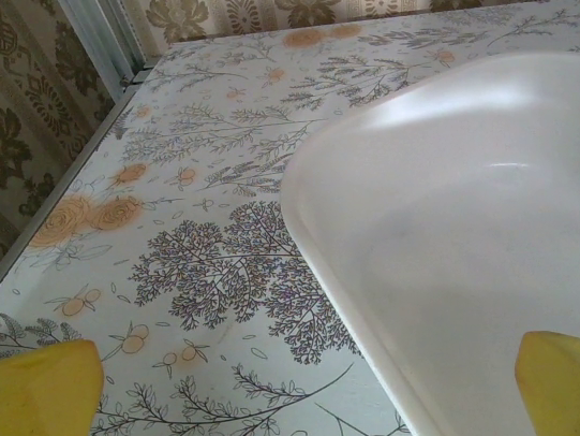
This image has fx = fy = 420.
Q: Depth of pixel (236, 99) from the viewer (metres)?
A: 0.340 m
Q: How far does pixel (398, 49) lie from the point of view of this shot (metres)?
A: 0.347 m
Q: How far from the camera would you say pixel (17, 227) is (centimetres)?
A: 34.9 cm
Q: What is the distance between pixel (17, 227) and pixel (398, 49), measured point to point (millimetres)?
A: 352 mm
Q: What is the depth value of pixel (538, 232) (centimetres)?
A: 19.6 cm
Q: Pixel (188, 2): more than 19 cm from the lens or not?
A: yes
